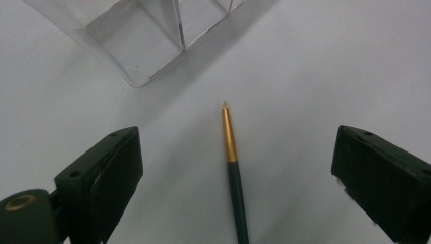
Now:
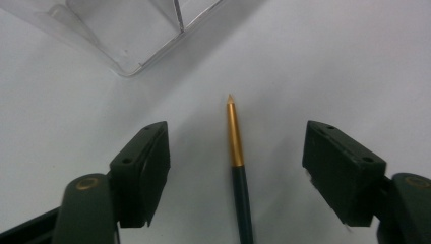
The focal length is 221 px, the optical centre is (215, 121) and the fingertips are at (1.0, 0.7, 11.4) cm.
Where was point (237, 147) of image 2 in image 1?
[231, 146]
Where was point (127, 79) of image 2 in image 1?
[137, 90]
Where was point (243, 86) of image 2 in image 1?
[235, 94]
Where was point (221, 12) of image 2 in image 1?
[216, 35]
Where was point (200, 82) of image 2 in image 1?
[199, 92]
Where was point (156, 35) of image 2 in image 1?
[161, 53]
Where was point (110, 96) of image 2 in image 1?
[122, 103]
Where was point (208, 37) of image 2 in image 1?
[206, 54]
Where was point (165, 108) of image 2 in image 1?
[169, 113]
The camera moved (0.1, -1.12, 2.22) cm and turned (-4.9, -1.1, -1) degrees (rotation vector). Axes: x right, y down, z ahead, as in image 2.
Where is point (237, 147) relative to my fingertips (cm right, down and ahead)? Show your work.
In image 1: (231, 146)
Lens distortion: small
Corrected for the turn = (231, 146) rotated by (4.9, 1.1, 1) degrees = (235, 127)
Shift in y = 127 - 147 = -20 px
Pixels from centre = 127 - 121 = 6 px
Depth = (focal length × move down - pixels from centre × move ahead) / shift = (221 × (-1.12) - 6 × 2.22) / (-20) = (-247.52 - 13.32) / (-20) = -260.84 / (-20) = 13.0 cm
Right of the camera = (x - centre x) × depth / focal length = (237 - 215) × 13.0 / 221 = 1.3 cm
Down from the camera = (y - centre y) × depth / focal length = (147 - 121) × 13.0 / 221 = 1.5 cm
Offset = (right, down, depth) - fingertips = (1.3, 1.5, 13.0) - (1.0, 0.7, 11.4) = (0.3, 0.8, 1.6) cm
Would the fingertips close on that exact spot? maybe
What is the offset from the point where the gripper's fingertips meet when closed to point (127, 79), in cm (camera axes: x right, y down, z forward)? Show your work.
In image 1: (137, 90)
Lens distortion: small
Corrected for the turn = (137, 90) rotated by (4.9, 1.1, 1) degrees = (141, 69)
Shift in x = 141 - 127 = 14 px
Pixels from centre = 141 - 215 = -74 px
Depth = (focal length × move right - pixels from centre × move ahead) / shift = (221 × 0.1 - (-74) × 2.22) / 14 = (22.1 - (-164.28)) / 14 = 186.38 / 14 = 13.3 cm
Right of the camera = (x - centre x) × depth / focal length = (127 - 215) × 13.3 / 221 = -5.3 cm
Down from the camera = (y - centre y) × depth / focal length = (79 - 121) × 13.3 / 221 = -2.5 cm
Offset = (right, down, depth) - fingertips = (-5.3, -2.5, 13.3) - (1.0, 0.7, 11.4) = (-6.3, -3.2, 1.9) cm
Would the fingertips close on that exact spot? no
